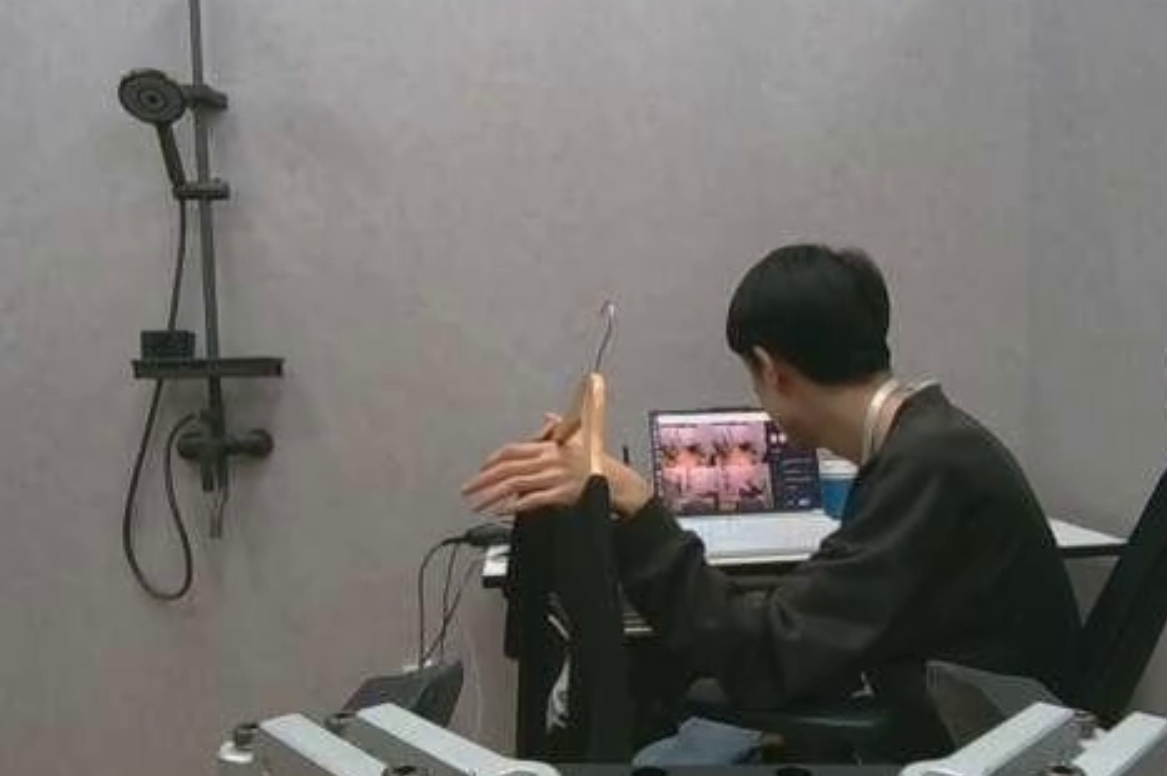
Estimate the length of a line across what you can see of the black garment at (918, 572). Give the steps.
Actual span ≈ 42.4 cm
Endpoints: (690, 667), (1046, 519)
Apparent span = √((1046 − 690)² + (667 − 519)²) = 386 px
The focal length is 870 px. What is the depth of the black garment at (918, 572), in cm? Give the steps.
Depth = focal length × actual span / apparent span = 870 × 42.4 / 386 = 95.6 cm
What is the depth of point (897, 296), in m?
1.944
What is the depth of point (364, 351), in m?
1.806
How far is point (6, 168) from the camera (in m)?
1.684
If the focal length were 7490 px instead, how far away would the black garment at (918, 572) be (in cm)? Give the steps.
Depth = focal length × actual span / apparent span = 7490 × 42.4 / 386 = 822.7 cm
